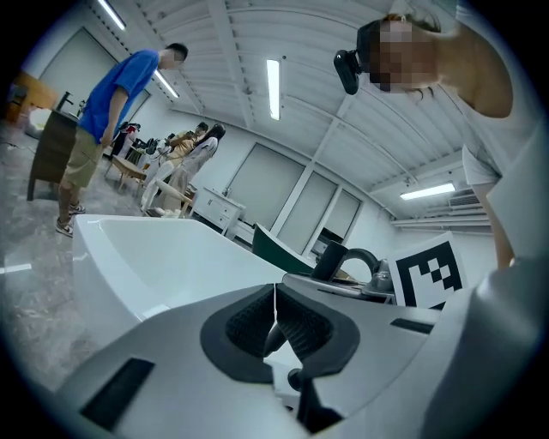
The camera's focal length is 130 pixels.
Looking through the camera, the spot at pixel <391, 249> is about 3.05 meters away.
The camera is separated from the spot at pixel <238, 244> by 2.92 meters.
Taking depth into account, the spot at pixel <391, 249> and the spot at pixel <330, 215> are 2.27 meters apart.
